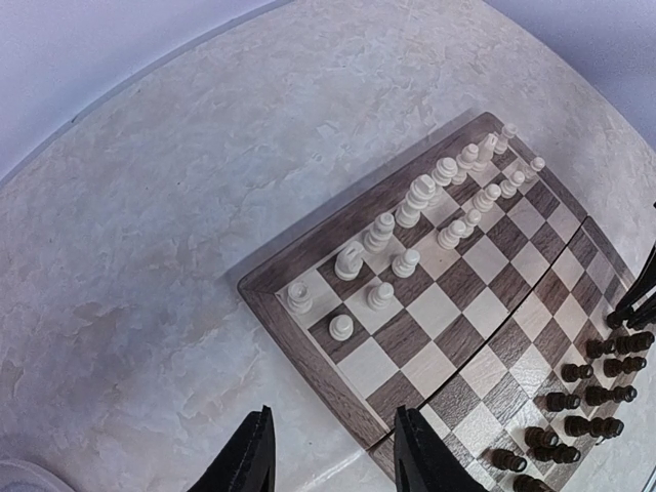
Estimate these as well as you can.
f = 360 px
> If I wanted my jaws lined up with the small dark pawn at pixel (536, 438), how far would I slide sideways? A rough figure will do.
15 cm to the right
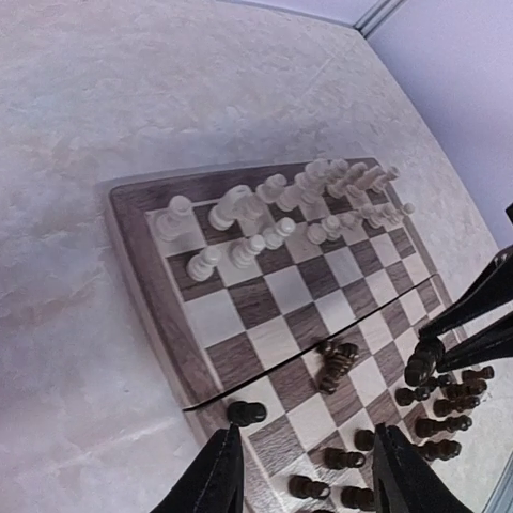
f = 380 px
> If I wanted my jaws lined up with the small dark pawn at pixel (338, 460), how far would I slide sideways? A rough figure will do.
2 cm to the right
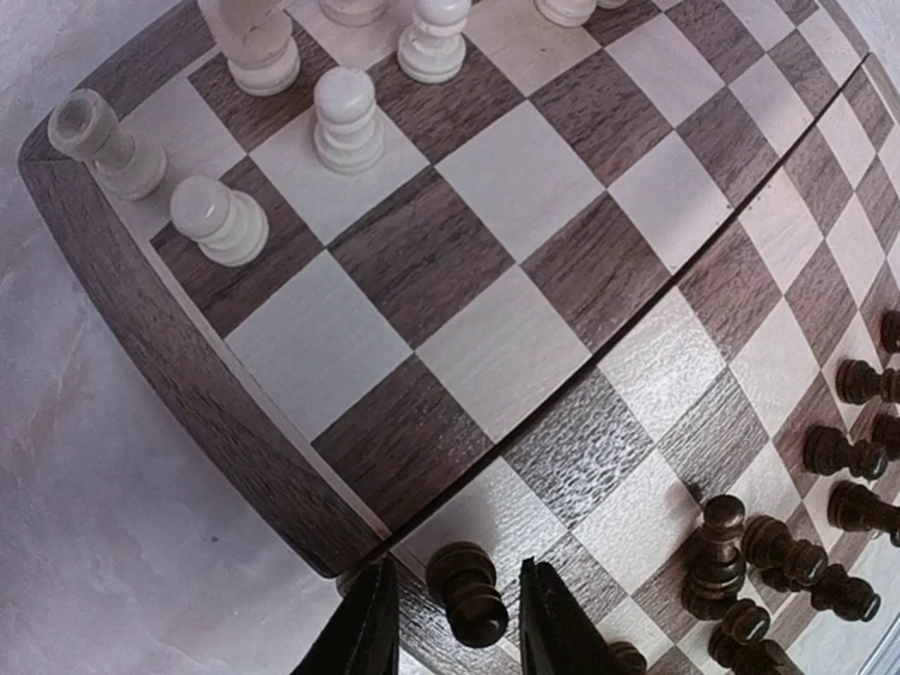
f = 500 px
> If I wanted my jaws lined up with the small dark pawn at pixel (830, 453), how far would I slide sideways? A rough figure will do.
11 cm to the right
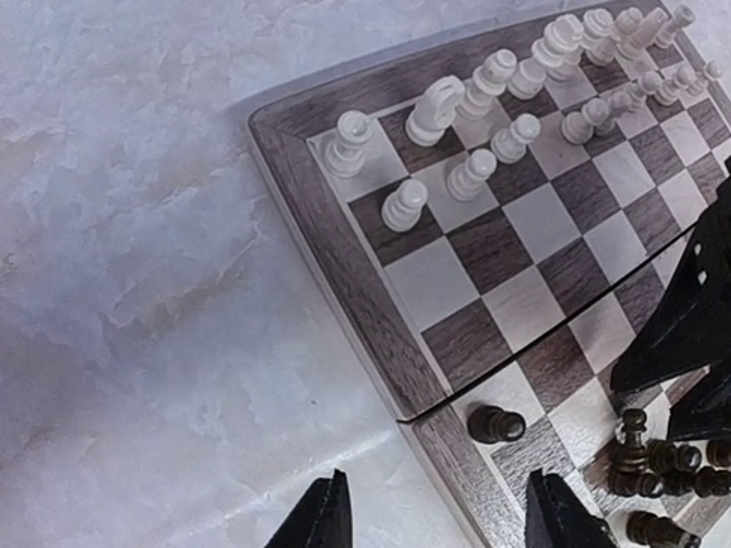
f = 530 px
> If I wanted my jaws lined up with the small dark pawn at pixel (491, 424), how far would I slide sideways? A rough figure will do.
2 cm to the right
